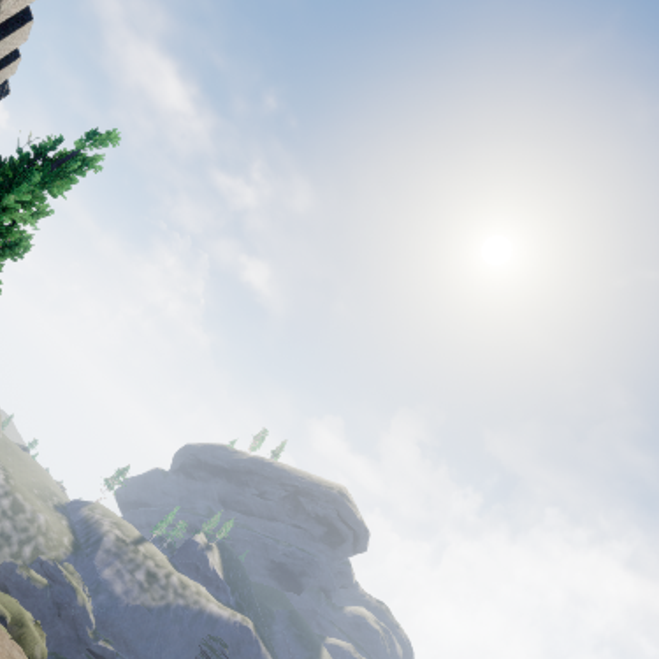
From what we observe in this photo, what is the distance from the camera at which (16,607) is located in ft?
212

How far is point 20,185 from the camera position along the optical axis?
6.86 m

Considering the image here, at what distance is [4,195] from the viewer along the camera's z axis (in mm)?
6665

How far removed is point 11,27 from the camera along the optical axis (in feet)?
40.7

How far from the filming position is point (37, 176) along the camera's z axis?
692 centimetres

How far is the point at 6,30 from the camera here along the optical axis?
12354 mm

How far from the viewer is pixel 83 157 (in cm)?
765
